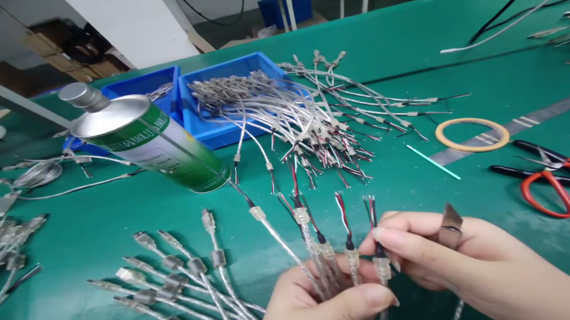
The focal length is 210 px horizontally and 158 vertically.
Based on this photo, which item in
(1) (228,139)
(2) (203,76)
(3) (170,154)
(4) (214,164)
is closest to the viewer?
(3) (170,154)

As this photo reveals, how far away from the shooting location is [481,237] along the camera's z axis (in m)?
0.11

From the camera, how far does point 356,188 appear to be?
288 millimetres

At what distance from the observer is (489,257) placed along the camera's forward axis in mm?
105

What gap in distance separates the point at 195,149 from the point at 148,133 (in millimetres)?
66

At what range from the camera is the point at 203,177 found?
31.6 cm

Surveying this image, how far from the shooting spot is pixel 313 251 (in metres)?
0.14

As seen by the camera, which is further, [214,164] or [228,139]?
[228,139]

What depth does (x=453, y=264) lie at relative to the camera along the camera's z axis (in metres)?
0.10

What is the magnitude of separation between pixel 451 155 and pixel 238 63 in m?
0.59

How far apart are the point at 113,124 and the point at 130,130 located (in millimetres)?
14

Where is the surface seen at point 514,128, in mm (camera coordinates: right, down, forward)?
(361, -65, 308)

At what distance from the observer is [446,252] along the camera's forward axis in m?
0.11

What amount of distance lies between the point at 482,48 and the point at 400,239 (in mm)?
688

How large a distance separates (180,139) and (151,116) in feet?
0.15

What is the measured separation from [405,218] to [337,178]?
0.565 feet

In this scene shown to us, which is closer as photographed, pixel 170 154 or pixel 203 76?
pixel 170 154

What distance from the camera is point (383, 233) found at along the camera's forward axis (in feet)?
0.41

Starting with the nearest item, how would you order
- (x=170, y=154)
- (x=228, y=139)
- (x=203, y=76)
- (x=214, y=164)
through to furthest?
(x=170, y=154), (x=214, y=164), (x=228, y=139), (x=203, y=76)

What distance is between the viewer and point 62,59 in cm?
214.2

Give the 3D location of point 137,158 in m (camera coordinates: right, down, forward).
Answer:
(-0.168, -0.001, 0.244)

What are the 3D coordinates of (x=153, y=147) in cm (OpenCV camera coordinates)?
(-14.5, -1.8, 23.7)

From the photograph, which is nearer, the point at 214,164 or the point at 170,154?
the point at 170,154
